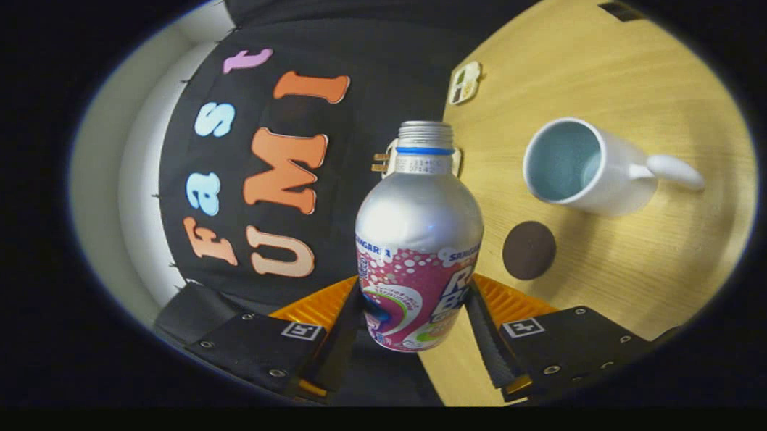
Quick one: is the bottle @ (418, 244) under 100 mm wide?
Yes.
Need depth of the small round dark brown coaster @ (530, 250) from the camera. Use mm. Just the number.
269
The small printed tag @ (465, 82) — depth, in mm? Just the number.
476
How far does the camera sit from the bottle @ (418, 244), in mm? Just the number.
94
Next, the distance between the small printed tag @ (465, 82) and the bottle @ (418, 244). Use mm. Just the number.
516
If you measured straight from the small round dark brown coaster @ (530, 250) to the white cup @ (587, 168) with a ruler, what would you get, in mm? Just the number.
151
